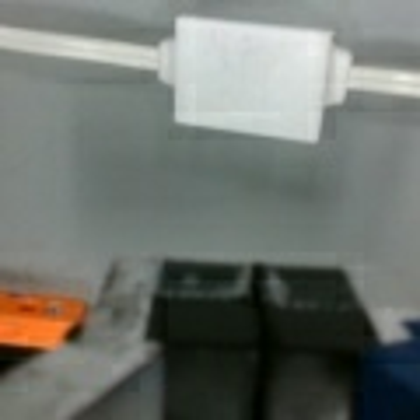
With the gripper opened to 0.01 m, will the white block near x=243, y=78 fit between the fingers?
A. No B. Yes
A
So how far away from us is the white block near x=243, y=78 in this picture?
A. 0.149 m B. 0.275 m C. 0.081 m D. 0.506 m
A
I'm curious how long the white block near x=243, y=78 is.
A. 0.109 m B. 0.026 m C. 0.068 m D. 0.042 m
D
